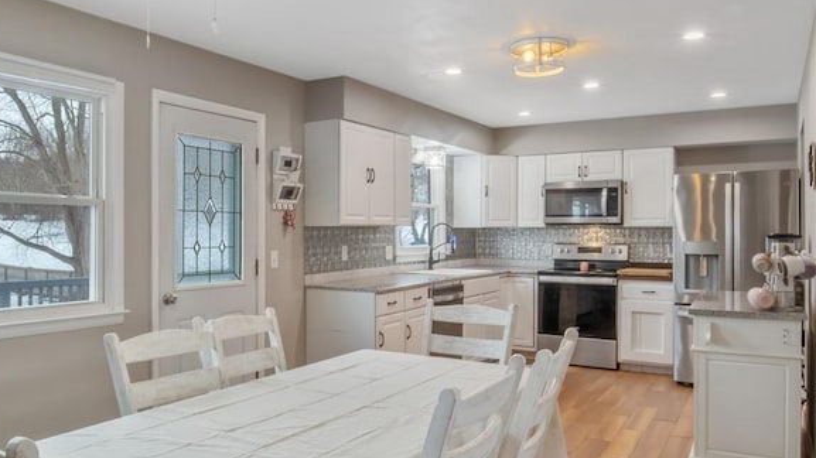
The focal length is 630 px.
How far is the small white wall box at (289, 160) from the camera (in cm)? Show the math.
Edge pixels: (272, 160), (302, 160)
Actual size ~ 20.6 cm
Size in pixels = 302 - 272 = 30 px
Depth = focal length * actual size / size in pixels = 630 * 20.6 / 30 = 432.6 cm
